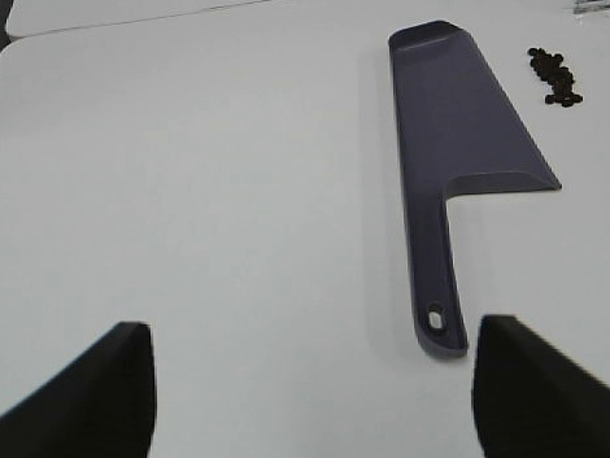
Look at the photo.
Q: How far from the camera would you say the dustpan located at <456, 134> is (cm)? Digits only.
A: 49.2
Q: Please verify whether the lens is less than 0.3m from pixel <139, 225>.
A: No.
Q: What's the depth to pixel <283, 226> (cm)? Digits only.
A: 45.8
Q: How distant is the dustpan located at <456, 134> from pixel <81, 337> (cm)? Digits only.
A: 30.6
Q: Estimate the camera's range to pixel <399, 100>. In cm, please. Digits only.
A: 52.0
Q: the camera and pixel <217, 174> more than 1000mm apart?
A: No.
